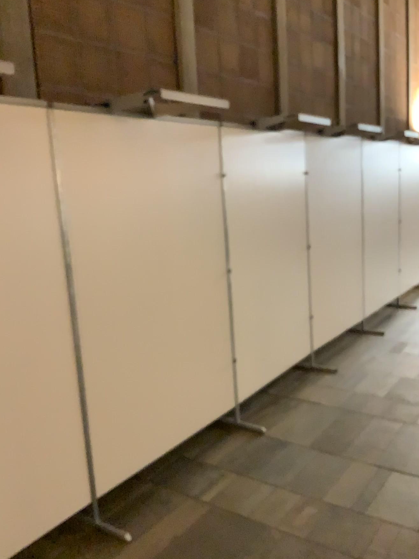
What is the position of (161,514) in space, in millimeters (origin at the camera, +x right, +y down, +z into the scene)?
(-234, 1148, 2526)

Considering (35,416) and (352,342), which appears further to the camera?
(352,342)

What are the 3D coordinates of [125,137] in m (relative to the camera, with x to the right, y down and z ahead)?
(-0.41, -0.70, 2.52)

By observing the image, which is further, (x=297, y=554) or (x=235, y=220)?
(x=235, y=220)

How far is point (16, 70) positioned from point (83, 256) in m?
0.87

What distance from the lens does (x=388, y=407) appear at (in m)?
3.54

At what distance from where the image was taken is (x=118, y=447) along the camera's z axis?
8.49ft

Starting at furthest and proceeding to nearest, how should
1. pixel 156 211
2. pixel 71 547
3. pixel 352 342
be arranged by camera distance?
pixel 352 342 → pixel 156 211 → pixel 71 547

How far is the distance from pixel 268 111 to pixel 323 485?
2833 mm

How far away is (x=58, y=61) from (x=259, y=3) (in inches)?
84.2

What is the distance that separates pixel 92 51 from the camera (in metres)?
2.63

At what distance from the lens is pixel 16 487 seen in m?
2.12

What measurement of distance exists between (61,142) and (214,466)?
190 centimetres

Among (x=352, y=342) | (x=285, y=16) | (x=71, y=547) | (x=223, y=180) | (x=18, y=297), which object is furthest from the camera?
(x=352, y=342)

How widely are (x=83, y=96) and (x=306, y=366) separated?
2860 millimetres

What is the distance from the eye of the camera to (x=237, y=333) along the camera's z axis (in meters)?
3.41

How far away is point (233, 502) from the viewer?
2578mm

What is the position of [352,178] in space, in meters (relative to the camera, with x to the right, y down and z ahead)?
(1.36, -0.97, 4.88)

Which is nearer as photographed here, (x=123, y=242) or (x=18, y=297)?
(x=18, y=297)

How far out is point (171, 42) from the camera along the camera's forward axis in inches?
123

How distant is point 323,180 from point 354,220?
0.70 meters

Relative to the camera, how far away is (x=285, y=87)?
4353mm

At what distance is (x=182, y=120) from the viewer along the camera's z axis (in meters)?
2.85
